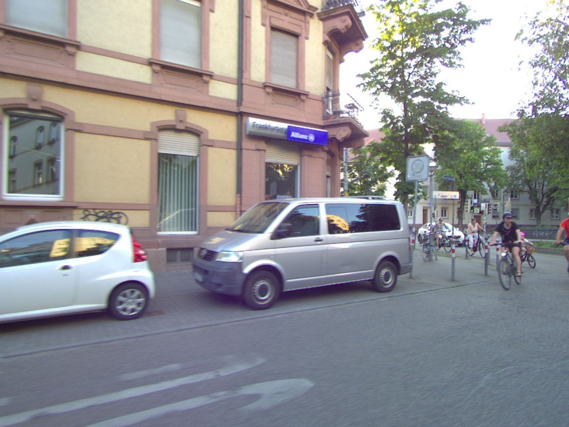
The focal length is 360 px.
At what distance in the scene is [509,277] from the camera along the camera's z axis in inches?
330

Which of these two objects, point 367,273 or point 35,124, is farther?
point 35,124

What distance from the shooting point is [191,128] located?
33.9 ft

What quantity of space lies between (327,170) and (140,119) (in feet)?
22.9

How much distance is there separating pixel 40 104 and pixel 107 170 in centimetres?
199

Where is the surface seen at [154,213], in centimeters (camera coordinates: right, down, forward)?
(-354, 0, 976)

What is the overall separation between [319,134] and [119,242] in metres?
7.90

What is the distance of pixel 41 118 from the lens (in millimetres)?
9492

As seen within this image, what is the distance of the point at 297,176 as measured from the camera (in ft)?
39.9

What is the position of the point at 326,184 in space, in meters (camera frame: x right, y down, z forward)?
(1.63, -1.08, 13.88)

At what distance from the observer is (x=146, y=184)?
9.66 metres

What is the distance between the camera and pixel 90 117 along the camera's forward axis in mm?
8979

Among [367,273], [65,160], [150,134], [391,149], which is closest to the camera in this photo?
[367,273]

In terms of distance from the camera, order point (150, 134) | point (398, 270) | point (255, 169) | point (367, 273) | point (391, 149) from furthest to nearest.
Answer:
point (391, 149) → point (255, 169) → point (150, 134) → point (398, 270) → point (367, 273)

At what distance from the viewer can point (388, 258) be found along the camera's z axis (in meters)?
8.06

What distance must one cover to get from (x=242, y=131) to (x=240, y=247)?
569 cm

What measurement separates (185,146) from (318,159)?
4513mm

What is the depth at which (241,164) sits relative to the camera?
10924mm

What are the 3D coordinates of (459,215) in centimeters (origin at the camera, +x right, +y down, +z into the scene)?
(2500, 35, 5123)

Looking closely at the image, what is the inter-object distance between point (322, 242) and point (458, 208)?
50.6 metres

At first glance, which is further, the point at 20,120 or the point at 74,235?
the point at 20,120

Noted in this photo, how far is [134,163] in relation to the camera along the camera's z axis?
9510 millimetres

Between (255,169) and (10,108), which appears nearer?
(10,108)
